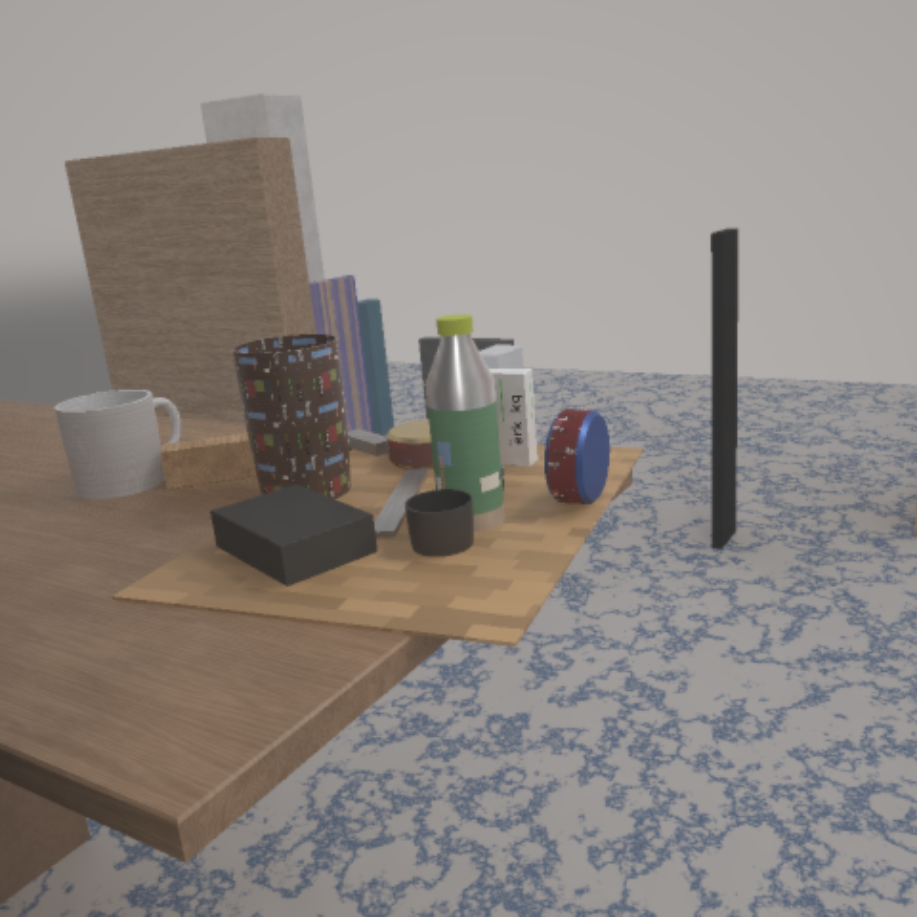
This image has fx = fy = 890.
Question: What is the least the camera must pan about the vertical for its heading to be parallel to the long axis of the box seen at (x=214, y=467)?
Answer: 79 degrees

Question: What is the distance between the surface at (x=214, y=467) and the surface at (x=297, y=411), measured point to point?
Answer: 18.4 centimetres

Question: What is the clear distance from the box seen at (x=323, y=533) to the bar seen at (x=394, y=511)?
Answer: 1.3 centimetres

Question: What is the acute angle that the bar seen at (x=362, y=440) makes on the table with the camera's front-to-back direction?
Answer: 37 degrees

